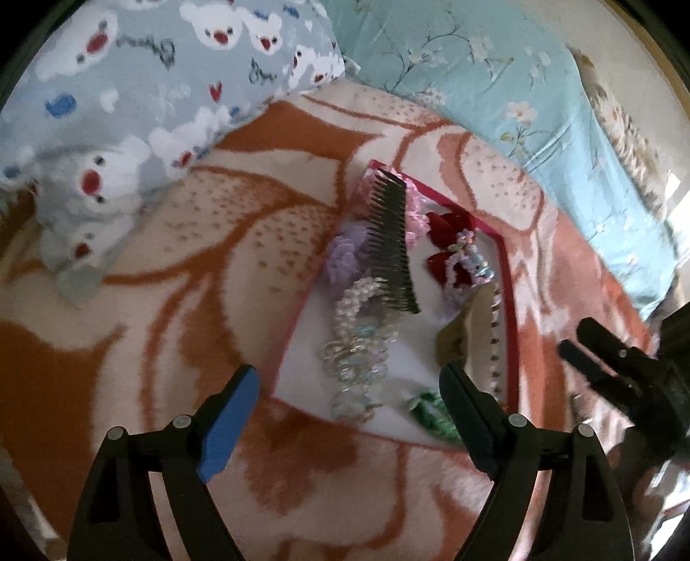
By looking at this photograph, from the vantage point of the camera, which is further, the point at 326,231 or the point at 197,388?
the point at 326,231

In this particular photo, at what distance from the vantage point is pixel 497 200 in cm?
44.9

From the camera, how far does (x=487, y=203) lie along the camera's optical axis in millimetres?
432

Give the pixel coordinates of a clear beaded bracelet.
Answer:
(358, 328)

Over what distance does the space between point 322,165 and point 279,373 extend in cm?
27.3

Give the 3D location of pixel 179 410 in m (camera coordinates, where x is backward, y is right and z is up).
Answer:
(-0.156, -0.125, -0.084)

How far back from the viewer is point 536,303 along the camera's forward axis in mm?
387

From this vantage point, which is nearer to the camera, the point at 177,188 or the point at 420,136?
the point at 177,188

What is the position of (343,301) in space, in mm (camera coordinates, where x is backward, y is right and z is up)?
(-218, -4, -5)

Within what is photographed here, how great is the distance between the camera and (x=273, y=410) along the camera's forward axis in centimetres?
18.2

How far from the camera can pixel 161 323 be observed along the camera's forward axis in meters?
0.180

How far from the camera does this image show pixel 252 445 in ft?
0.536

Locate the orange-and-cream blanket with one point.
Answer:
[151,302]

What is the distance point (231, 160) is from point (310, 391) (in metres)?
0.285

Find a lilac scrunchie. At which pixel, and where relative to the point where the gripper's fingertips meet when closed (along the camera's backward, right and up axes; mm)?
(345,259), offset (-97, -2, 65)

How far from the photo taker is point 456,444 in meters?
0.213

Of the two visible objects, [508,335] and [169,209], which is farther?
[508,335]

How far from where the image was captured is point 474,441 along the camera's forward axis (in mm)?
73

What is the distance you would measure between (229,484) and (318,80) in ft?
1.903

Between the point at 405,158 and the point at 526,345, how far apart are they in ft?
1.149
